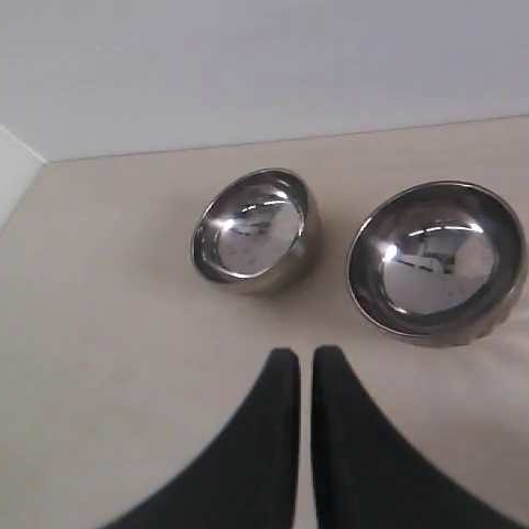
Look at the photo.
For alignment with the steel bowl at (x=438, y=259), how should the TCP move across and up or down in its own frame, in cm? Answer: 11.4 centimetres to the right, then 10.0 centimetres down
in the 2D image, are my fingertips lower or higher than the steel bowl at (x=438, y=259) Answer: lower
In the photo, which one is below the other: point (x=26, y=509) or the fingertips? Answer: point (x=26, y=509)
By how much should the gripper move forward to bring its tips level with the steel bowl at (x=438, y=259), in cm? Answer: roughly 31.6 centimetres
